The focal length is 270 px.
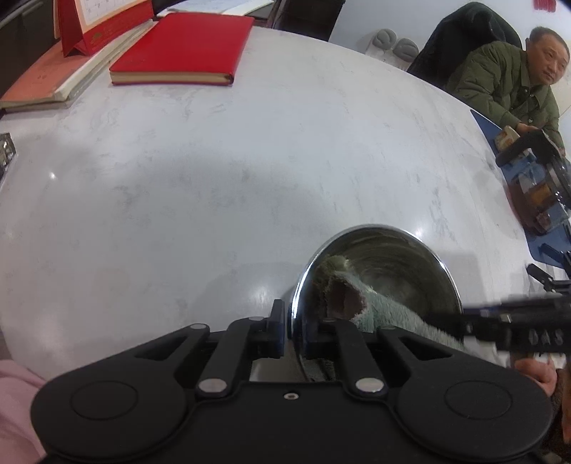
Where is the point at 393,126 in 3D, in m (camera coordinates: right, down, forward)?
(0.140, -0.167, 0.324)

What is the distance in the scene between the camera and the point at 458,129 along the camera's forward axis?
1.288 ft

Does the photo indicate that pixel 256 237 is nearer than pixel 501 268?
Yes

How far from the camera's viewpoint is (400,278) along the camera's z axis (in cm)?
19.4

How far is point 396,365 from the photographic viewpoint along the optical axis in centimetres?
7.2

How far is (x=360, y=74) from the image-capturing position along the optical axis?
0.369m

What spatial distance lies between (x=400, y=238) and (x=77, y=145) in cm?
32.4

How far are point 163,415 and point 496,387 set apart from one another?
8.4 centimetres

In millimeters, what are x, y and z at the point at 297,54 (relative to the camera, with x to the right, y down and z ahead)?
(8, -311, 350)

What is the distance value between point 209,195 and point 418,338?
19.2cm

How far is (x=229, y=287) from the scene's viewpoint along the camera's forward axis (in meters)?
0.191

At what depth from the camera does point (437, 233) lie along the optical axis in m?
0.266

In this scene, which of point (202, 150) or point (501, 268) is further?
point (501, 268)

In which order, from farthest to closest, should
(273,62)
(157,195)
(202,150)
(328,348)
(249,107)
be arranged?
1. (273,62)
2. (249,107)
3. (202,150)
4. (157,195)
5. (328,348)

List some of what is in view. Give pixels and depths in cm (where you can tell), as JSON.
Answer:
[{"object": "glass teapot", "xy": [546, 188]}, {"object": "red notebook", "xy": [182, 49], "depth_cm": 26.4}, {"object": "green jacket", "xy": [514, 78]}, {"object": "shiny steel bowl", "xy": [392, 264], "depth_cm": 19.1}, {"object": "pale green fluffy cloth", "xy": [378, 306]}, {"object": "desk calendar", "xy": [96, 25]}]

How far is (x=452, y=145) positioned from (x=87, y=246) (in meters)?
0.498

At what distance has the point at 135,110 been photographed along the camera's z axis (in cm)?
23.5

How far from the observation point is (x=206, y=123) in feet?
0.811
